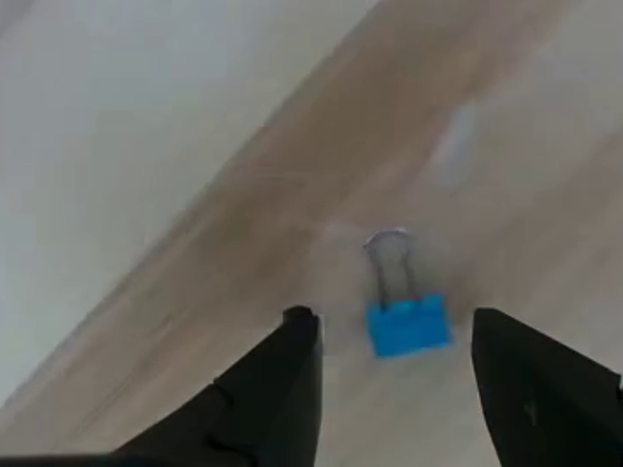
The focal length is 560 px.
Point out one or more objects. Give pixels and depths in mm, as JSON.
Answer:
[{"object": "tiny blue binder clip", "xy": [406, 328], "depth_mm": 112}]

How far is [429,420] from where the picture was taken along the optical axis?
0.121m

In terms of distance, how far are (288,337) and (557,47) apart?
0.223ft

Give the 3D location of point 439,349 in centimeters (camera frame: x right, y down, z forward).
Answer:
(2.7, 2.4, 11.5)

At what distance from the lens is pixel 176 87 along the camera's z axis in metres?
0.099

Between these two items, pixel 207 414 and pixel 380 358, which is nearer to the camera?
pixel 207 414

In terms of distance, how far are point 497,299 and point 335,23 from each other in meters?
0.061

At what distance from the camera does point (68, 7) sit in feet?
0.312

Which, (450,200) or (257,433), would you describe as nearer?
(257,433)

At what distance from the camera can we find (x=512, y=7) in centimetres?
9.3

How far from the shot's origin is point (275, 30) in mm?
95

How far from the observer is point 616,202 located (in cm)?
10.4

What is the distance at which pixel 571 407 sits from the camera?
0.067 m

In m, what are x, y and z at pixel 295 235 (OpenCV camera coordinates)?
(-0.003, 0.000, 0.108)

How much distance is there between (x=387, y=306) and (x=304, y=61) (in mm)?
49

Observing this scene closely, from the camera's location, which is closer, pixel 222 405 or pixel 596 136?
pixel 222 405

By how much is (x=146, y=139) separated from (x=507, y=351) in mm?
71

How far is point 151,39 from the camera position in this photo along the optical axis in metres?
0.096
